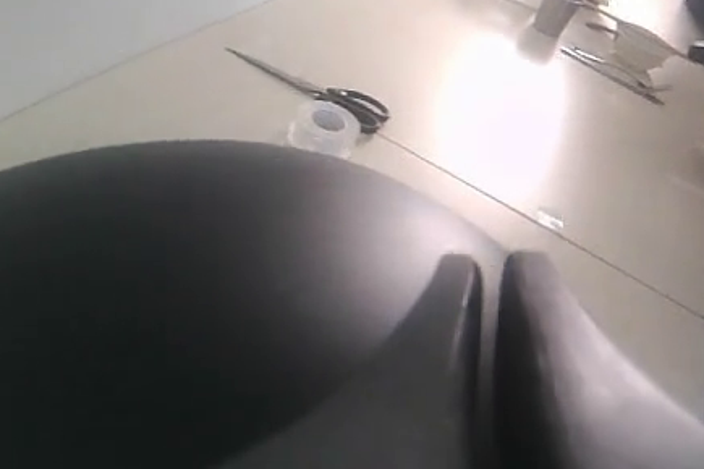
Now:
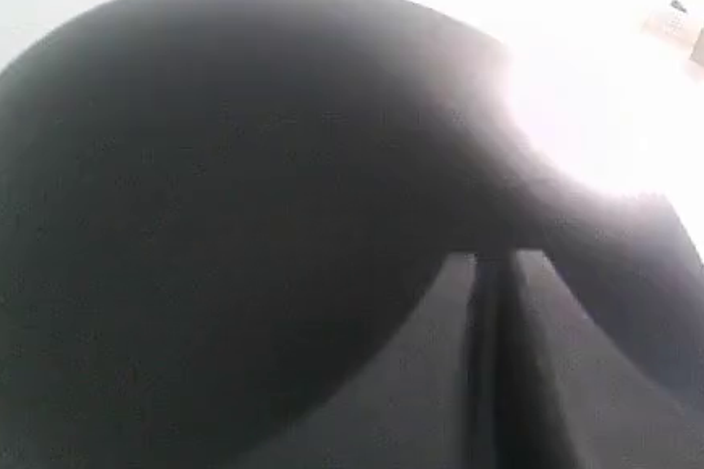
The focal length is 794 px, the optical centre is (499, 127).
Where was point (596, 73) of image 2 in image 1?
[441, 49]
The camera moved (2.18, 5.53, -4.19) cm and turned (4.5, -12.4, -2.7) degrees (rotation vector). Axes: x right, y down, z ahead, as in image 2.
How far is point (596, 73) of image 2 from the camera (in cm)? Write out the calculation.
In image 1: (441, 49)
Lens distortion: small
Without the rotation = (441, 49) rotated by (-4.5, 12.4, 2.7) degrees = (616, 113)
Shift in y = 113 - 73 = 40 px
Pixels from centre = 113 - 127 = -14 px
Depth = (focal length · move down - pixels from centre · move ahead) / shift = (794 · 5.53 - (-14) · (-4.19)) / 40 = (4390.82 - 58.66) / 40 = 4332.16 / 40 = 108.3 cm
